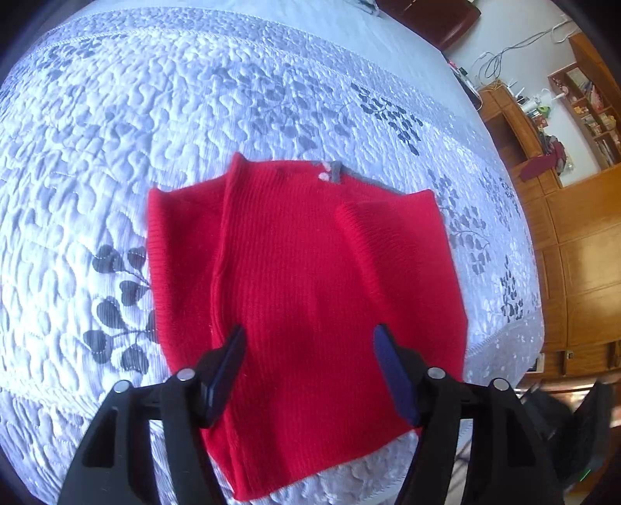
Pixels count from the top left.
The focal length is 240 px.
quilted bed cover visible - yes
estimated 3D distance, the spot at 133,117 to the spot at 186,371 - 25 cm
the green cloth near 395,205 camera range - can't see any green cloth
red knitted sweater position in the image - 302,263
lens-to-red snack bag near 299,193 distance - not in frame
